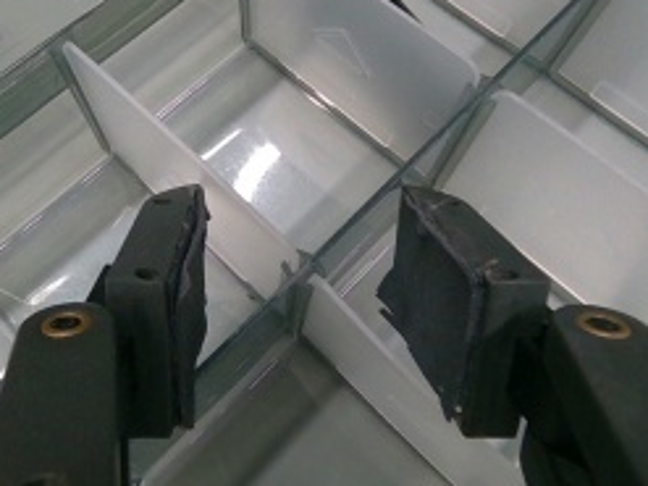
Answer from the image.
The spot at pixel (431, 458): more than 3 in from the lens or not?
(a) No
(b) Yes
(b)
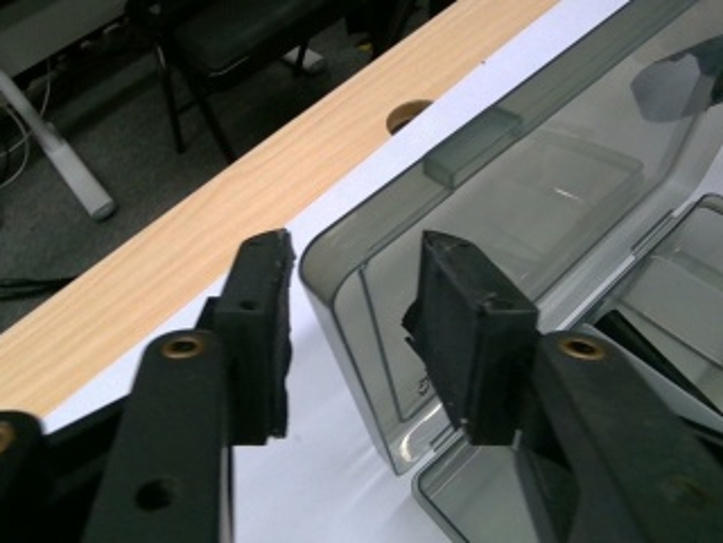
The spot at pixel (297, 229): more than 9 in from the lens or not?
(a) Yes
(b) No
(a)
